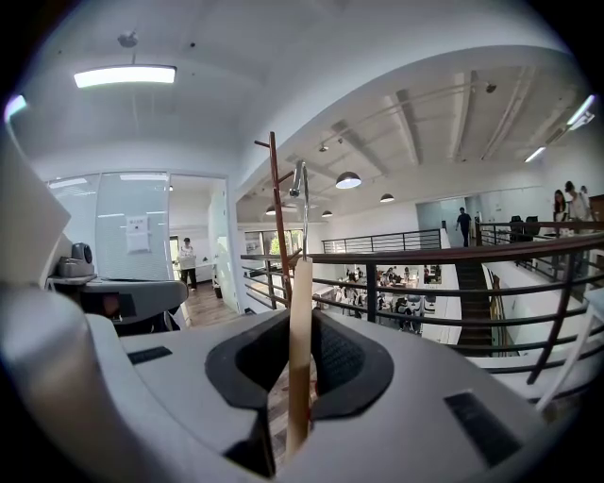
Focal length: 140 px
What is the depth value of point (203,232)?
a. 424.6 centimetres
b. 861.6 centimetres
a

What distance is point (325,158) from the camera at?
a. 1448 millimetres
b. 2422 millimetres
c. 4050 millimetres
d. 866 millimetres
c

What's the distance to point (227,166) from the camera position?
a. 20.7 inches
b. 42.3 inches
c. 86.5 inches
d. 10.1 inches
c

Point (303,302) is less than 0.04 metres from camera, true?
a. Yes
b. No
b

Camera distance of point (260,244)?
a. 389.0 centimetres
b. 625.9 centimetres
b

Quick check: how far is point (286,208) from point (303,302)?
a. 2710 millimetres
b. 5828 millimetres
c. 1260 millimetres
b

